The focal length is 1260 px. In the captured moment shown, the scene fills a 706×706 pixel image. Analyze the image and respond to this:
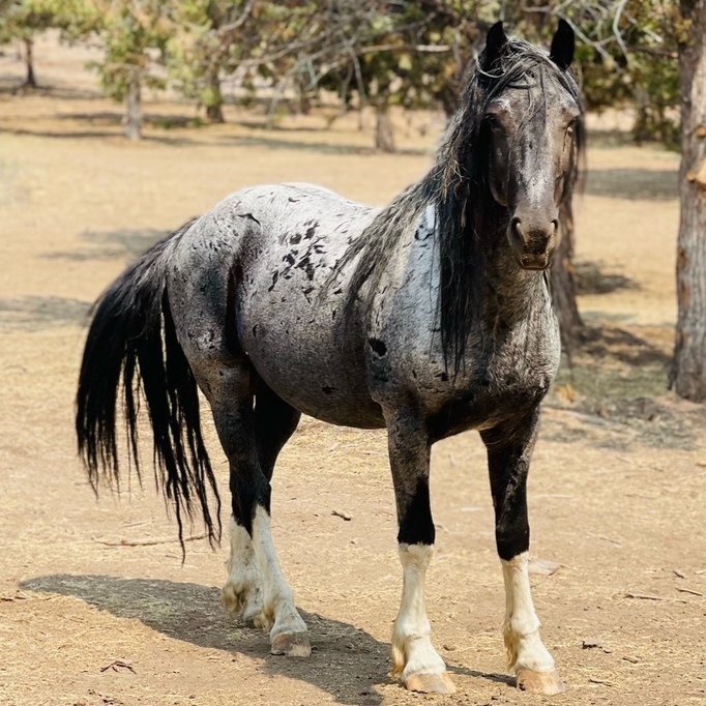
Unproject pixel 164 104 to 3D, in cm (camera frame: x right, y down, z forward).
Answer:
(-675, -890, 4500)

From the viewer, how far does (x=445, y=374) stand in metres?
4.06

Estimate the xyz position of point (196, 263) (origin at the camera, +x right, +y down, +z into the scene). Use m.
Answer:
(-0.62, -0.36, 5.01)

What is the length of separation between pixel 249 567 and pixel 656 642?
64.3 inches

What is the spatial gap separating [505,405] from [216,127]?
3659 cm

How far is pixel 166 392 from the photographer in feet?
17.4

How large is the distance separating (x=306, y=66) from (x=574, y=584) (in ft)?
20.6

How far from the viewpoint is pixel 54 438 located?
7.97 m

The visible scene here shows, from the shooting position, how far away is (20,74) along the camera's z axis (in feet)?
174

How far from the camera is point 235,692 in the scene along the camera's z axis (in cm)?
427

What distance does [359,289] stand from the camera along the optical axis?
14.3 ft

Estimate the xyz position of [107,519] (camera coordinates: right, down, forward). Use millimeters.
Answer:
(-1262, 853, 6465)

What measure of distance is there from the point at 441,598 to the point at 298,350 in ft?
4.86

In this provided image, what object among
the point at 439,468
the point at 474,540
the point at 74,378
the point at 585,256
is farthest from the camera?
the point at 585,256

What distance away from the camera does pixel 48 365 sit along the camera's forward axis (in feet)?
32.9

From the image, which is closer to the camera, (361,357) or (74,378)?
(361,357)

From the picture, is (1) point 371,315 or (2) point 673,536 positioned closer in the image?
(1) point 371,315

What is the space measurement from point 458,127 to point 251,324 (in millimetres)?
1260

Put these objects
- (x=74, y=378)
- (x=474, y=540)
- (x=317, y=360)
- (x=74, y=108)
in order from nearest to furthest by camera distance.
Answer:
(x=317, y=360), (x=474, y=540), (x=74, y=378), (x=74, y=108)

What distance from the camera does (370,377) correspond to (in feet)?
14.0

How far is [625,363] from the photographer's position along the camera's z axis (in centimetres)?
1112

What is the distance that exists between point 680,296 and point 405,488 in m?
5.64

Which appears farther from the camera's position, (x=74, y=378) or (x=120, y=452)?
(x=74, y=378)
